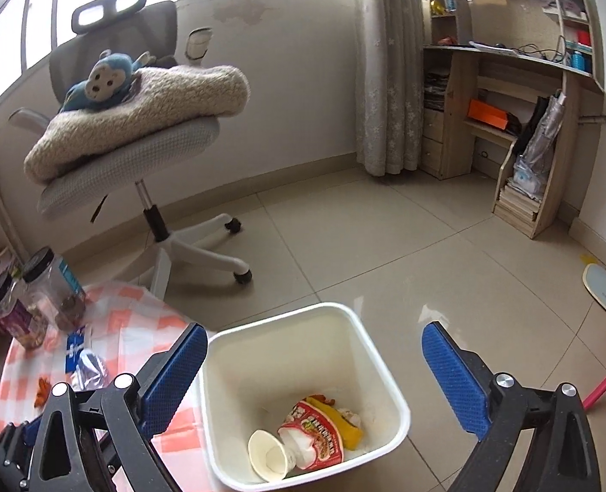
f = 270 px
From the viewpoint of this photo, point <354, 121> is 130 centimetres away.
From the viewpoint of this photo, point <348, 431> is 39 centimetres away.
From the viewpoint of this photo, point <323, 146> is 133 centimetres away.
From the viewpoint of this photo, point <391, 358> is 55 centimetres away.
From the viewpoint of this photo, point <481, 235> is 85 centimetres away.
